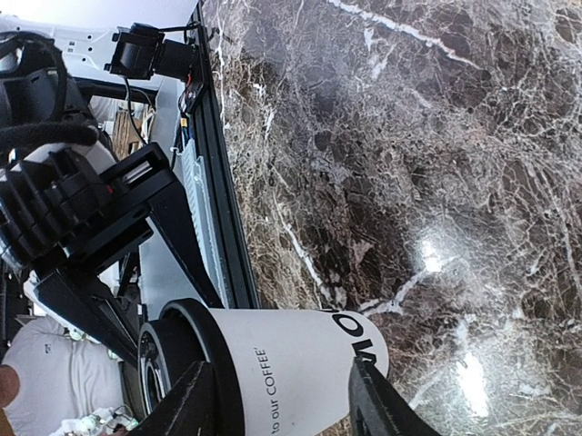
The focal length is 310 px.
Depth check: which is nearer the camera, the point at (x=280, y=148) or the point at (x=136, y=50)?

the point at (x=280, y=148)

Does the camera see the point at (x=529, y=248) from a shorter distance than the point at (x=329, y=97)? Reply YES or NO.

YES

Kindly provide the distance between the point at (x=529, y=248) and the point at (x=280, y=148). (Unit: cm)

approx. 20.4cm

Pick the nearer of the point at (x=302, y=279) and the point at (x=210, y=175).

the point at (x=302, y=279)

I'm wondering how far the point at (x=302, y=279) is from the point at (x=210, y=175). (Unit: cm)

approx. 20.9cm

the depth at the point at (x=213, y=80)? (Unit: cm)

approx. 40.7cm

